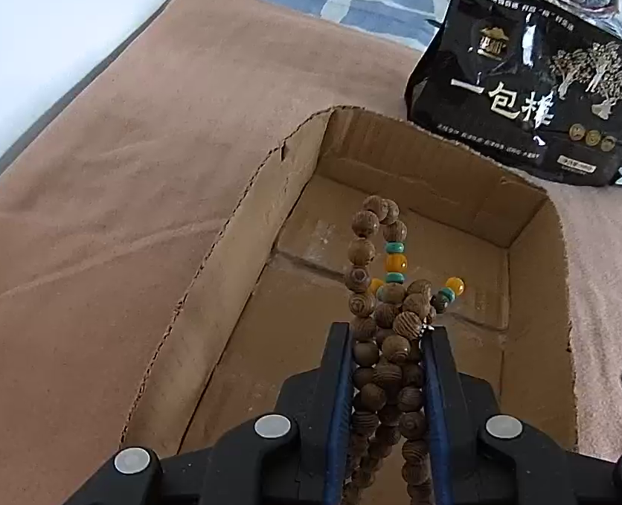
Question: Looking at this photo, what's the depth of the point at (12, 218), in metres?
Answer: 0.251

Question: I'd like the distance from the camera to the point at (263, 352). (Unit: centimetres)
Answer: 23.6

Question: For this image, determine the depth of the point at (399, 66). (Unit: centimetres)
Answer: 45.4

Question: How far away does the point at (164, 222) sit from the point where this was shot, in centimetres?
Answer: 27.7

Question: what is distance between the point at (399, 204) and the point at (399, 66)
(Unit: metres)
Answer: 0.214

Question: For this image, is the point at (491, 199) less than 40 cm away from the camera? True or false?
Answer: true

